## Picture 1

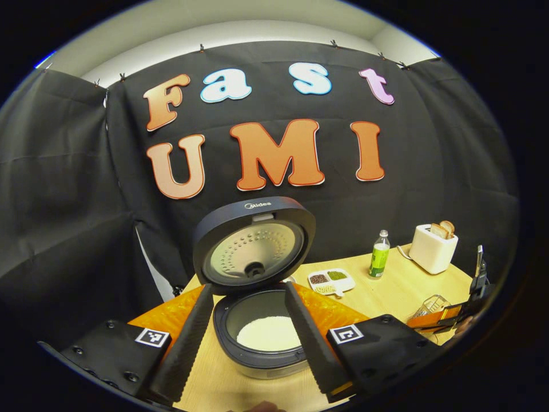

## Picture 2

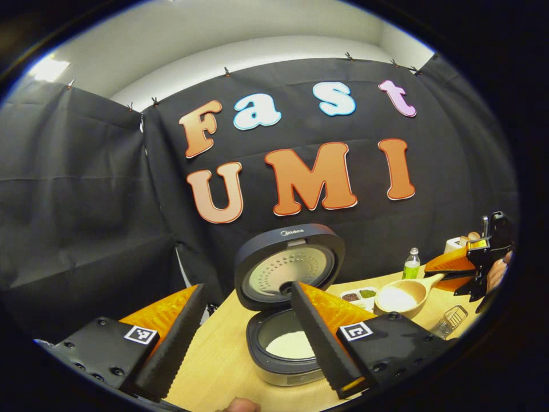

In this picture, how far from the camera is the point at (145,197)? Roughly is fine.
Approximately 34 inches

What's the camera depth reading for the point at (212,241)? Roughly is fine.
Approximately 38 inches

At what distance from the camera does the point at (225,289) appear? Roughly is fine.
Approximately 41 inches

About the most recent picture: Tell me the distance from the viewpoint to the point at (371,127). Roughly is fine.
Approximately 27 inches

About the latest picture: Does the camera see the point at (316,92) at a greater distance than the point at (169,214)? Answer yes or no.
No

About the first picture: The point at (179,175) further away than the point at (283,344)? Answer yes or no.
Yes

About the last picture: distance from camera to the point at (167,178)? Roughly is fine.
Approximately 37 inches

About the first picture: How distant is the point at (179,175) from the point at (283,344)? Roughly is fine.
Approximately 33 inches

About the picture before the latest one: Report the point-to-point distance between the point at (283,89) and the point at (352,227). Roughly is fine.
Approximately 30 inches

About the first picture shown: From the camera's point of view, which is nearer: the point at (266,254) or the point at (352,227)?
The point at (266,254)

